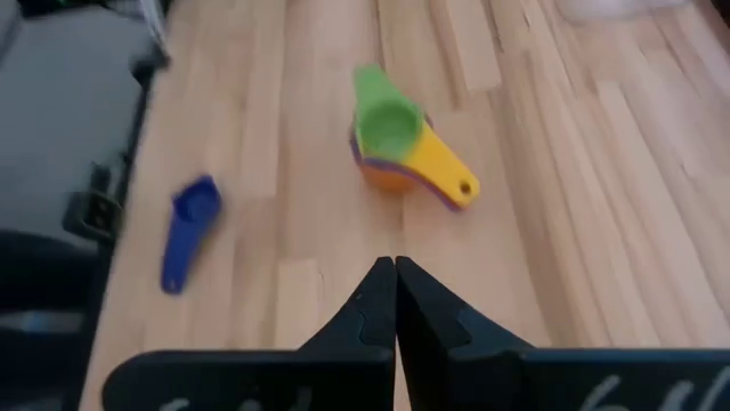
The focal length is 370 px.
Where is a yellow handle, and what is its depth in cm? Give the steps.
Position in the image: (431, 160)
Opposite edges: (415, 145), (471, 200)
Span in pixels = sqrt((471 - 415)**2 + (200 - 145)**2) = 78 px
True span ~ 7.1 cm
Depth = focal length * true span / span in pixels = 370 * 7.1 / 78 = 33.7 cm
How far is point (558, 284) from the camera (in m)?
0.34
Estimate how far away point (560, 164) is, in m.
0.38
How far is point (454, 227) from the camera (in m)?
0.38
